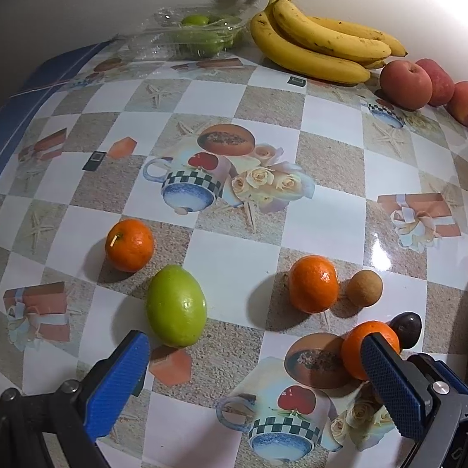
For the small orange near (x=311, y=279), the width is 30 millimetres.
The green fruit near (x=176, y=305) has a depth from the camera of 136 millimetres.
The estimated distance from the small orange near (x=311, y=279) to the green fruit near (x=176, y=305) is 79 millimetres.
